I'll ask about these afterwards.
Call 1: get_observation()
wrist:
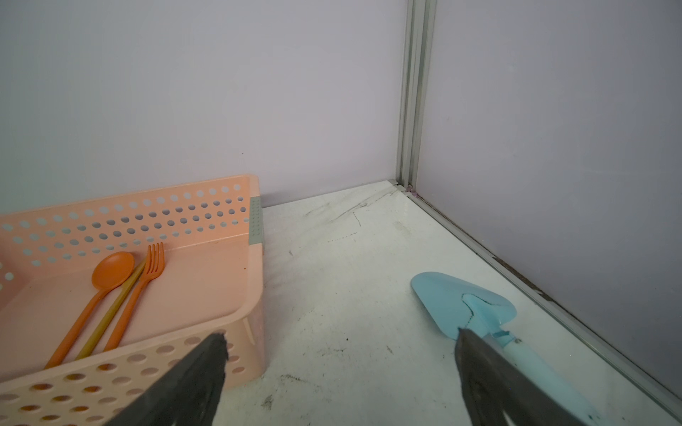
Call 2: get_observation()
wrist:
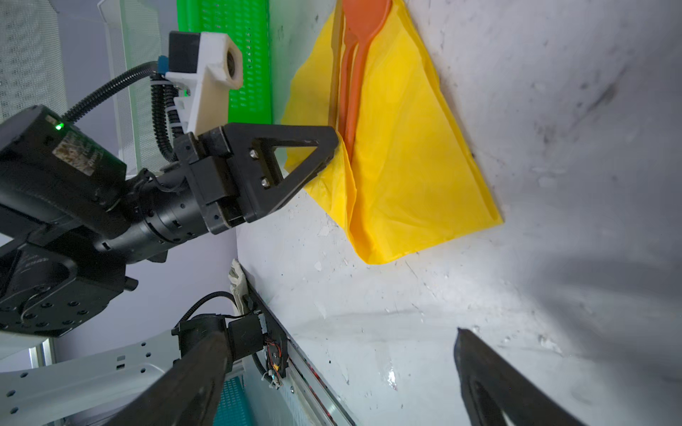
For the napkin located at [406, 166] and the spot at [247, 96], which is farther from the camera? The spot at [247, 96]
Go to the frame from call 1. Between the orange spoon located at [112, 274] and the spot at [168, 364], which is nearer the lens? The spot at [168, 364]
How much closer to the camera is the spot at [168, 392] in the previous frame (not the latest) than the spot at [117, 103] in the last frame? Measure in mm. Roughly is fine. 470 mm
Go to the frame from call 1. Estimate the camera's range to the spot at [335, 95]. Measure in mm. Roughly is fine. 397 mm
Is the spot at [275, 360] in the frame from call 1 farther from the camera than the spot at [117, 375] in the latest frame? No
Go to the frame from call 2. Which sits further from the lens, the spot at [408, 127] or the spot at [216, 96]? The spot at [216, 96]
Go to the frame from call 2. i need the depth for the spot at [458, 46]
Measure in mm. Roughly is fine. 121 mm
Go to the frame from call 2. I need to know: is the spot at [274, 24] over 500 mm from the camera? No
